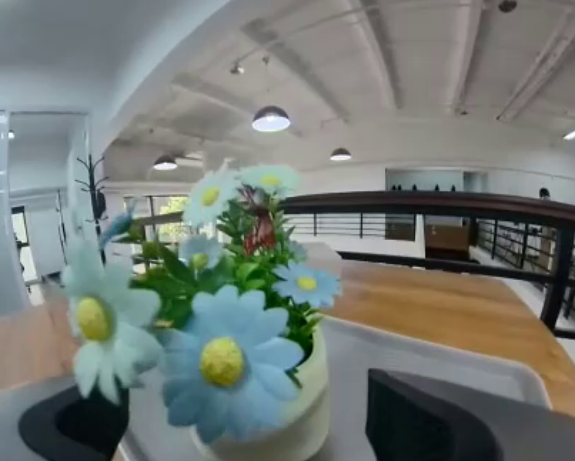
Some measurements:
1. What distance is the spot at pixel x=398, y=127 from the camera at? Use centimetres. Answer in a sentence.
In camera coordinates, the spot at pixel x=398, y=127 has a depth of 624.2 cm.
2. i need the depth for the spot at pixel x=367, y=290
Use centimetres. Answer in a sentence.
The spot at pixel x=367, y=290 sits 44.8 cm from the camera.
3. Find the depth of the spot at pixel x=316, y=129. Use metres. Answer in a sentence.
The estimated depth of the spot at pixel x=316, y=129 from the camera is 6.960 m.
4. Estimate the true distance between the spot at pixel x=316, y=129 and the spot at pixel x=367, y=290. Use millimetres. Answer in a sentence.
The direct distance between the spot at pixel x=316, y=129 and the spot at pixel x=367, y=290 works out to 7389 mm.
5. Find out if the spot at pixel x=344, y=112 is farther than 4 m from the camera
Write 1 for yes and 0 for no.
1
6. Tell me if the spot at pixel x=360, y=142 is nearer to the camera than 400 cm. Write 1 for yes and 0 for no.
0
